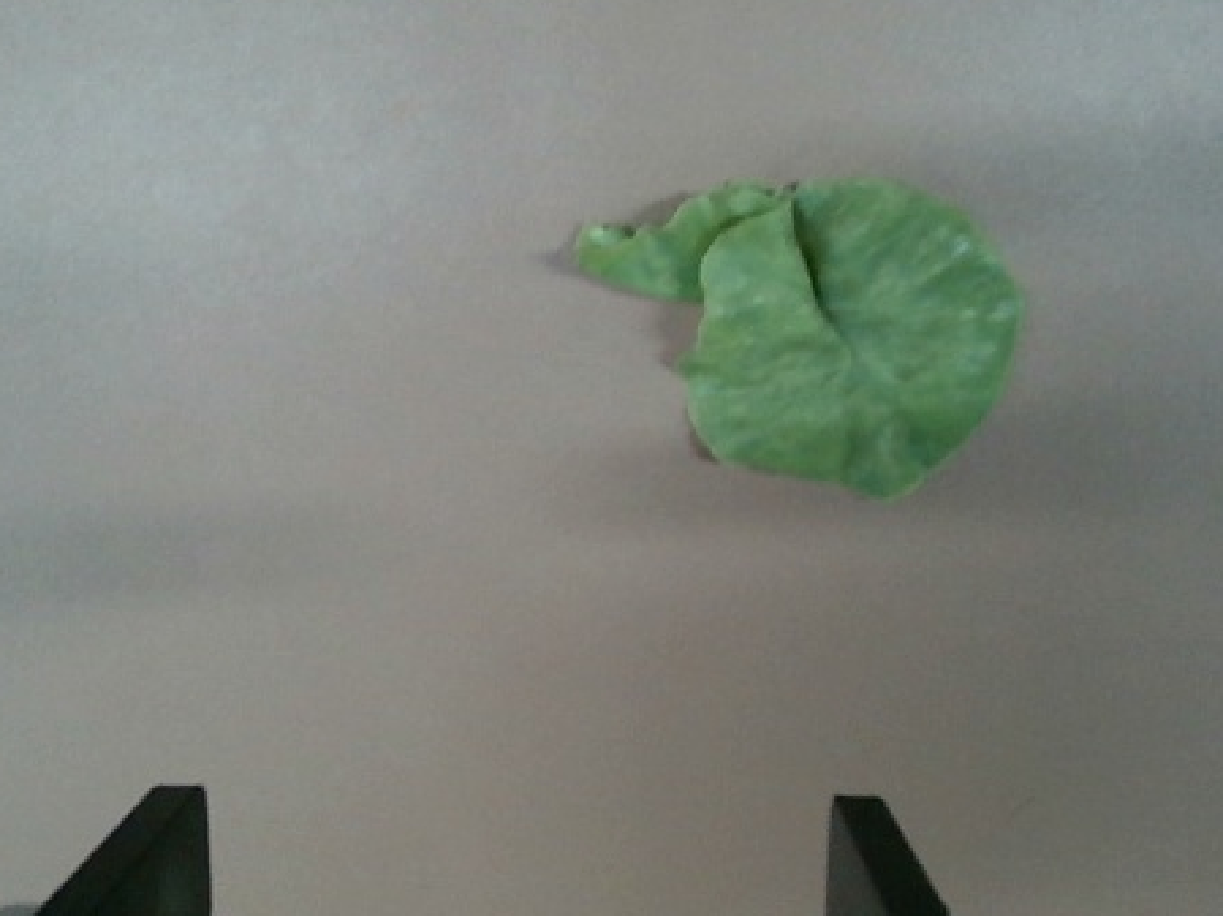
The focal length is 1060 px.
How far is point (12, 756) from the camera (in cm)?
40.1
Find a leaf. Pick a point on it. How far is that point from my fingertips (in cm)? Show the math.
Where the fingertips would meet: pixel (521, 848), depth ≈ 16.4 cm
Leaf: pixel (860, 327), depth ≈ 34.8 cm
Forward = object depth - fingertip depth = 34.8 - 16.4 = 18.4 cm
Right of the fingertips ≈ 10.0 cm
Down from the fingertips ≈ -10.3 cm
Total distance = √(forward² + right² + down²) = √(18.4² + 10.0² + (-10.3)²) = 23.3 cm
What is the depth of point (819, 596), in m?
0.378
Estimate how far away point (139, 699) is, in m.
0.393
